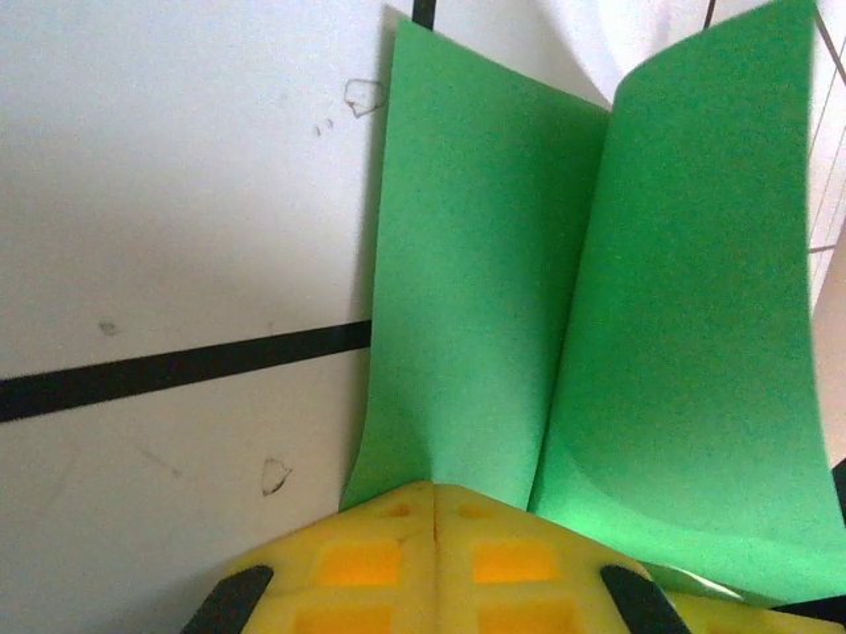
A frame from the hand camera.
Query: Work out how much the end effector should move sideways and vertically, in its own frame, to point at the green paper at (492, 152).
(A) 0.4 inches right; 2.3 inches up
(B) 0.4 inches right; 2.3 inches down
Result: A
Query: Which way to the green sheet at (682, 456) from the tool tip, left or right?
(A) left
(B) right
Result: B
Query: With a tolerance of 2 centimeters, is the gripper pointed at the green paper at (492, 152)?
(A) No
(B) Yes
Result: A
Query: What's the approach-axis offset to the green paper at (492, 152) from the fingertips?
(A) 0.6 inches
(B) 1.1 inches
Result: A
